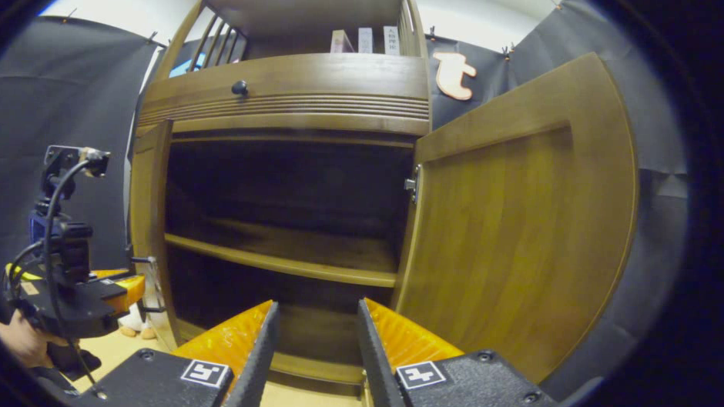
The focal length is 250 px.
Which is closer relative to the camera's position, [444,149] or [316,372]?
[444,149]

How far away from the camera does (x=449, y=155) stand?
223mm

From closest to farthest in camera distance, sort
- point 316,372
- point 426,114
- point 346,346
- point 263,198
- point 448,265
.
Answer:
point 448,265 → point 426,114 → point 316,372 → point 346,346 → point 263,198

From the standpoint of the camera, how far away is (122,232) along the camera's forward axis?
78.9 cm

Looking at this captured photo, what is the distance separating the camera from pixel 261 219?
0.647 meters

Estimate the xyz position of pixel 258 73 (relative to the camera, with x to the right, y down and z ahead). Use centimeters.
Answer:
(-15.6, -24.1, 32.0)

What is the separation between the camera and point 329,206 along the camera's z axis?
64.6 centimetres

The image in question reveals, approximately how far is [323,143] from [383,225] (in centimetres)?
36.0

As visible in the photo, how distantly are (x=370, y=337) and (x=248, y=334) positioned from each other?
2.31 inches

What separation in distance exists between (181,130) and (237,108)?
119mm

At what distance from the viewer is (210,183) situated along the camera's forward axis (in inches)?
25.07

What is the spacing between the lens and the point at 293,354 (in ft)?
1.549

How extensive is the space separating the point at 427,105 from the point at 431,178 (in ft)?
0.423

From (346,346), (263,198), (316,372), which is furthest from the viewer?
(263,198)

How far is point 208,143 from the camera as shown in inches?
14.26

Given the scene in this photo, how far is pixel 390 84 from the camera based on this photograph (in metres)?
0.314

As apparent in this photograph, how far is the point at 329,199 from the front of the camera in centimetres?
64.6

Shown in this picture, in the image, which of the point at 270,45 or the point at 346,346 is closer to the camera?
the point at 346,346

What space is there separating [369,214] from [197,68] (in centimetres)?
72.0

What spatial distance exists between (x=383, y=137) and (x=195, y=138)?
12.05 inches

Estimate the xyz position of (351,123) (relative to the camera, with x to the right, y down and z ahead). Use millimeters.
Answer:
(-11, -121, 315)

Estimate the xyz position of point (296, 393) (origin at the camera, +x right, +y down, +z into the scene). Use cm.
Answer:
(-12.8, 52.3, 41.2)

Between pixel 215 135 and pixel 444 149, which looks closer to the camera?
pixel 444 149
